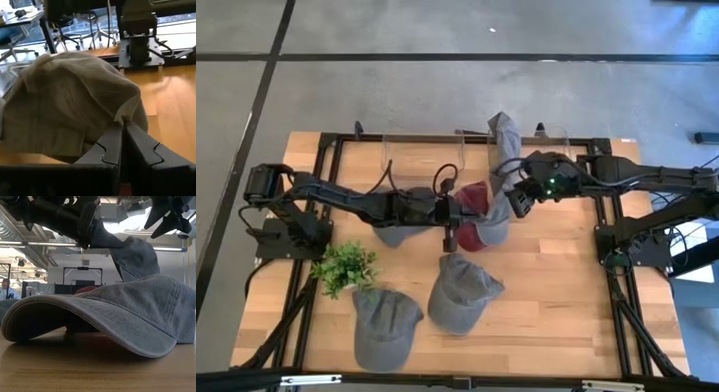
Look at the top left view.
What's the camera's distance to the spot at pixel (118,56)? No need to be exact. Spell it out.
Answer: fifty-six centimetres
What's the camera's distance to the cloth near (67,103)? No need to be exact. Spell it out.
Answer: fifteen centimetres
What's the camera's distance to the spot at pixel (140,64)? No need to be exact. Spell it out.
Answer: forty-nine centimetres
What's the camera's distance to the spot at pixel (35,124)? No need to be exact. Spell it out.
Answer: seventeen centimetres
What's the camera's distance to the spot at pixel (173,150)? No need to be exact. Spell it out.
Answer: twenty-nine centimetres
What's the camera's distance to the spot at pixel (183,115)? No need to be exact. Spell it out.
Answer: thirty-four centimetres
